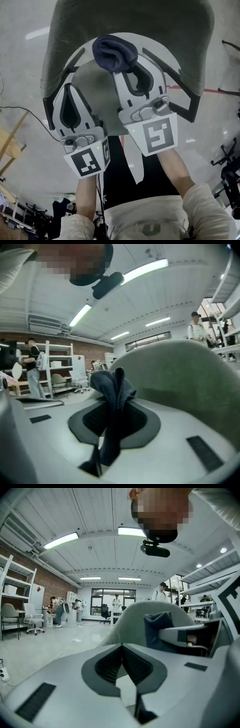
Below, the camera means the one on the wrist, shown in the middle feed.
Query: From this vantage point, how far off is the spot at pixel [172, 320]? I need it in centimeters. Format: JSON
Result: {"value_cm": 322.9}
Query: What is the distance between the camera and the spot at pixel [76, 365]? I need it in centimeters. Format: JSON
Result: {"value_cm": 273.9}
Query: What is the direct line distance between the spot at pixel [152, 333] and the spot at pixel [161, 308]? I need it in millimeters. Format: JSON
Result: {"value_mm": 2005}
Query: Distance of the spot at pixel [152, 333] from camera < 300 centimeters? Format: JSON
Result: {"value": false}
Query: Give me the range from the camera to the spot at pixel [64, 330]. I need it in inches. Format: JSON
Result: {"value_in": 99.2}
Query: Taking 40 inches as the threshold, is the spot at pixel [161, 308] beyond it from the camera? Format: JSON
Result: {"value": true}
